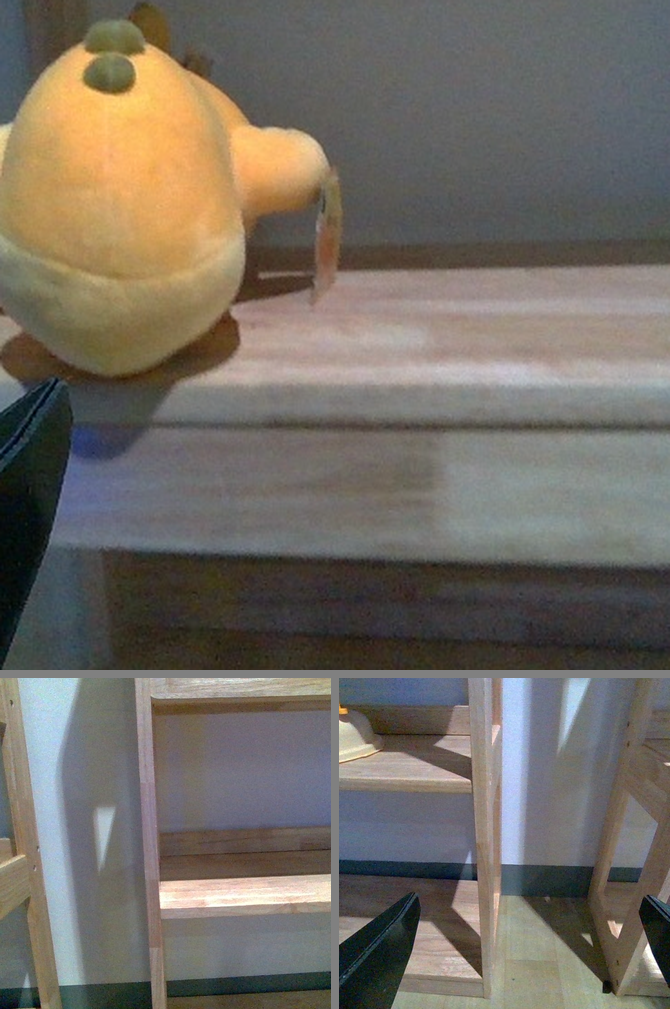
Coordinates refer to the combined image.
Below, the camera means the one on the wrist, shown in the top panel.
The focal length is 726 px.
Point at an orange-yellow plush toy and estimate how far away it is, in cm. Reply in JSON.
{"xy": [120, 209], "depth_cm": 24.1}
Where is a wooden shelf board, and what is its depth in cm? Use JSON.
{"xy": [498, 331], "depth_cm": 31.5}
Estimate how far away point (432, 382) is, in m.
0.263
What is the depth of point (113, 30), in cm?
27.6
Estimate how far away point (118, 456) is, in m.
0.278
